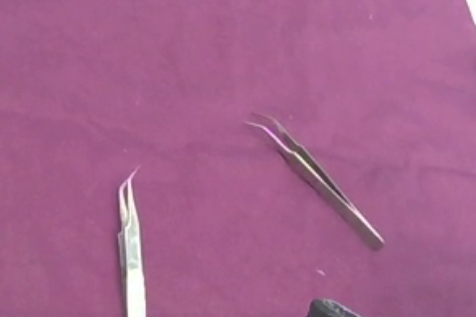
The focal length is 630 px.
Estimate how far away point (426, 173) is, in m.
0.46
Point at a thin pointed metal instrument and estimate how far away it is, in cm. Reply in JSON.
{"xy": [293, 152], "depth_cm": 40.3}
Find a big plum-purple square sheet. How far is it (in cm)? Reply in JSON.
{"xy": [2, 12], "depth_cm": 36.2}
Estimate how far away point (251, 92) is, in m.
0.42
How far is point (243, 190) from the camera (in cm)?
37.5
